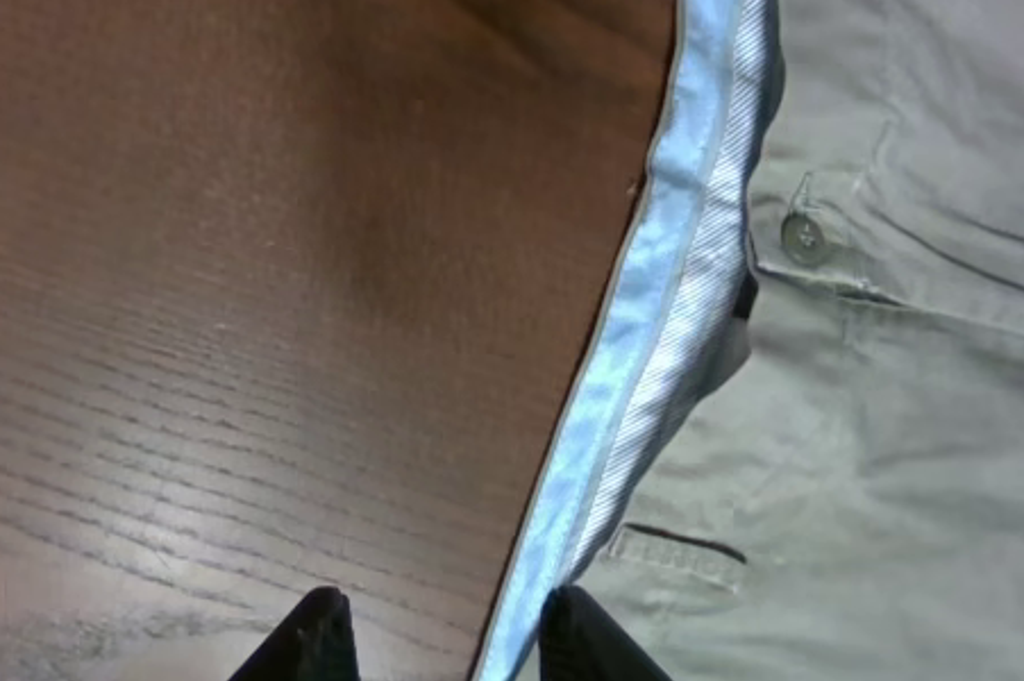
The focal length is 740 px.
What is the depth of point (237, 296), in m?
0.211
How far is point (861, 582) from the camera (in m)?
0.261
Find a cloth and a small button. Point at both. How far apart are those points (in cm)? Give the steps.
Cloth: at (920, 464), depth ≈ 25.8 cm
Small button: at (802, 239), depth ≈ 23.8 cm
Offset across the image ≈ 9.2 cm
Depth offset = 25.8 - 23.8 = 2.0 cm
Distance = sqrt(offset across the image^2 + depth offset^2) = sqrt(9.2^2 + 2.0^2) = 9.4 cm
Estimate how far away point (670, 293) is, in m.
0.233
